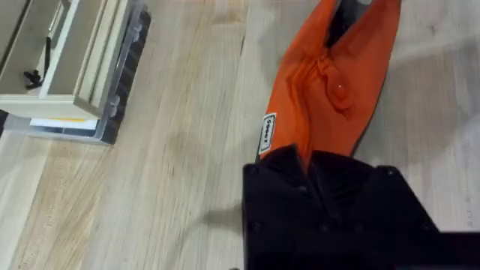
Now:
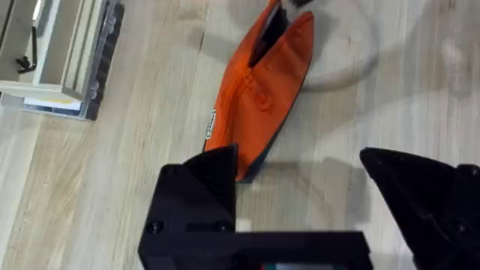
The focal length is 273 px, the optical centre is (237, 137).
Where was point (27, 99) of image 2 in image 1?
[34, 119]
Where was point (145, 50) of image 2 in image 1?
[175, 59]
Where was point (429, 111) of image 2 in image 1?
out of view
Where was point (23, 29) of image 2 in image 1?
[36, 39]
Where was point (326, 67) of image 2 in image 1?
[407, 62]
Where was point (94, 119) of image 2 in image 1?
[112, 142]
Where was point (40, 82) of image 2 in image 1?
[49, 92]
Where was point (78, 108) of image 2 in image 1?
[93, 127]
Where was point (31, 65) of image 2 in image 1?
[42, 79]
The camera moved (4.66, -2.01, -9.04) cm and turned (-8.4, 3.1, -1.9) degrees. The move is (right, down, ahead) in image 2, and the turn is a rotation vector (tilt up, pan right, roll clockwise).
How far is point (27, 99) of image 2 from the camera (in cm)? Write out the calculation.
Match in image 1: (34, 119)
Lens distortion: small
Without the rotation = (34, 119) rotated by (8.4, -3.1, 1.9) degrees = (6, 69)
Shift in y = 69 - 99 = -30 px
Pixels from centre = 69 - 137 = -68 px
Depth = (focal length · move down - pixels from centre · move ahead) / shift = (273 · (-2.01) - (-68) · (-9.04)) / (-30) = (-548.73 - 614.72) / (-30) = -1163.45 / (-30) = 38.8 cm
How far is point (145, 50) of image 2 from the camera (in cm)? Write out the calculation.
Match in image 1: (175, 59)
Lens distortion: small
Without the rotation = (175, 59) rotated by (8.4, -3.1, 1.9) degrees = (159, 10)
Shift in y = 10 - 50 = -40 px
Pixels from centre = 10 - 137 = -127 px
Depth = (focal length · move down - pixels from centre · move ahead) / shift = (273 · (-2.01) - (-127) · (-9.04)) / (-40) = (-548.73 - 1148.08) / (-40) = -1696.81 / (-40) = 42.4 cm
